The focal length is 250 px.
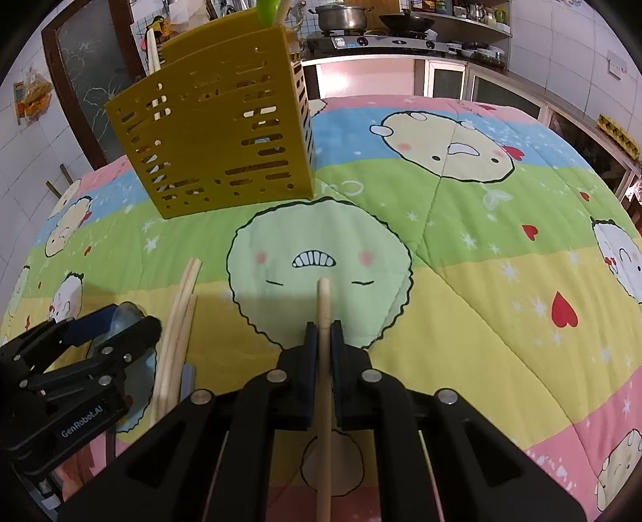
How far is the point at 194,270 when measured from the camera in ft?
0.499

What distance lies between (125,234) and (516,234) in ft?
1.134

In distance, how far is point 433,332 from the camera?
0.112 metres

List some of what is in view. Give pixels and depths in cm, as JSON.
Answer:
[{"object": "perforated yellow plastic utensil holder", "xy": [217, 136], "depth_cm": 14.4}]

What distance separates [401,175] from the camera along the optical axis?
0.602 feet

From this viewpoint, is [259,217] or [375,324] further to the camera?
[259,217]

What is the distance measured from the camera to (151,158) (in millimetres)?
151

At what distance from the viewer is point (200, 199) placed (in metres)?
0.185

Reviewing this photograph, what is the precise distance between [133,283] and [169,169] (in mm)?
97

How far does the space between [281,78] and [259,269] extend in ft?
0.389

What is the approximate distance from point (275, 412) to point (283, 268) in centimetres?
9.2

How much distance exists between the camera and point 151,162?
153 mm

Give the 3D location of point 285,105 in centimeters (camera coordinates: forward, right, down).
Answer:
(13.1, -2.3, -9.8)

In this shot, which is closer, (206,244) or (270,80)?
(270,80)

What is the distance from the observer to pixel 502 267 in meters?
0.123

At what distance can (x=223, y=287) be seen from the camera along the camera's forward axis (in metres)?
0.144

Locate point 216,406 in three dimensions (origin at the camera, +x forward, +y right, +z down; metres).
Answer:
(0.063, -0.033, 0.045)

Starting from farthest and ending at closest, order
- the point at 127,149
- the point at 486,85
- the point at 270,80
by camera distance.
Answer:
the point at 486,85 > the point at 127,149 > the point at 270,80
